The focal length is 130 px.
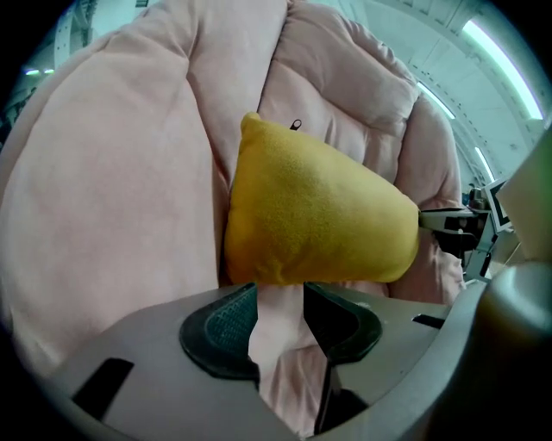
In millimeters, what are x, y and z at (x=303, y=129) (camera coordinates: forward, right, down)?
(178, 37, -139)

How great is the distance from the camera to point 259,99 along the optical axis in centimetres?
14.3

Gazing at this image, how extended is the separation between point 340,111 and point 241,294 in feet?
1.017

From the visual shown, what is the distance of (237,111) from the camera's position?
0.122m

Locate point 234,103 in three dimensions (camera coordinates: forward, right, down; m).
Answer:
(0.113, -0.050, -0.129)

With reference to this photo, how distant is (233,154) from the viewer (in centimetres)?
14.9

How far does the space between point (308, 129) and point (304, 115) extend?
0.023m

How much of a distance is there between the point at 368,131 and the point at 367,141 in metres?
0.026

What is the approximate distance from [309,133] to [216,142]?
0.461ft

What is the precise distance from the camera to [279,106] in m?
0.155

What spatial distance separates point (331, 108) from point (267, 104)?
0.389ft

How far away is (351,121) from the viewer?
20.2cm

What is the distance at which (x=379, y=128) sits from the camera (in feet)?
0.678

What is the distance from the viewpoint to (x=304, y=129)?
0.178 meters

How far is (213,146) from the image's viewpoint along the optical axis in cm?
12.4

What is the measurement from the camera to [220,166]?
0.146m

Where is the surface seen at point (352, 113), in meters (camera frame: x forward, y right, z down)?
(0.194, 0.143, -0.208)

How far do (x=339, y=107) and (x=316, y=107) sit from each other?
2.36 inches
